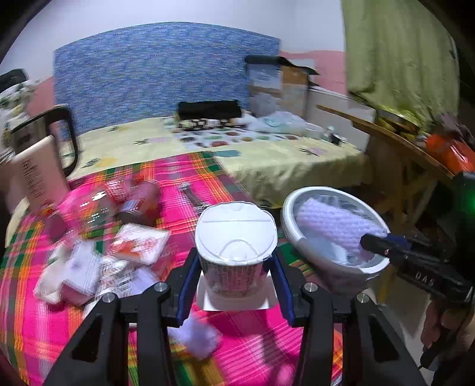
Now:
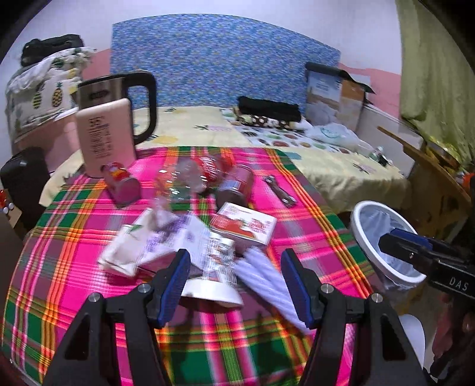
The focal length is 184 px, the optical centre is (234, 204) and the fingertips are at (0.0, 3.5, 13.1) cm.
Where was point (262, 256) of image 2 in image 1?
[148, 276]
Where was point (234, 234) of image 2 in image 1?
[126, 256]
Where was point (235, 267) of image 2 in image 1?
[128, 289]
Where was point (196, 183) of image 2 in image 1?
[111, 206]
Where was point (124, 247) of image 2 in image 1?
[48, 279]
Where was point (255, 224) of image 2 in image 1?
[146, 243]
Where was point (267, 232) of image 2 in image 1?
[156, 249]
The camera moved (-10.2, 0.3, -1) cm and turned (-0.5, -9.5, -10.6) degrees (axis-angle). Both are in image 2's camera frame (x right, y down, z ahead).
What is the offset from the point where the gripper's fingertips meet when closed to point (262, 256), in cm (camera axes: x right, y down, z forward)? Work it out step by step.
In image 1: (148, 276)
Lens distortion: too large to triangulate
Depth ≈ 18.7 cm
Right of the camera ≈ 3.0 cm
Down from the camera ≈ 5.5 cm
From the fingertips = (right, down, depth) - fingertips = (3.0, 5.5, 18.7) - (0.0, 3.5, 13.1) = (3.0, 2.0, 5.6) cm
Would the fingertips close on that exact spot? no
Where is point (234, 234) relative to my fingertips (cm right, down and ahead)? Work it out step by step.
In image 1: (126, 256)
Lens distortion: too large to triangulate
Depth ≈ 20.9 cm
Right of the camera = (x - centre x) * depth / focal length = (234 - 234) * 20.9 / 184 = 0.0 cm
Down from the camera = (y - centre y) * depth / focal length = (234 - 204) * 20.9 / 184 = 3.4 cm
From the fingertips = (right, down, depth) - fingertips = (0.0, 3.4, 20.9) - (0.0, 3.5, 13.1) = (0.0, -0.1, 7.8) cm
Would the fingertips close on that exact spot? no
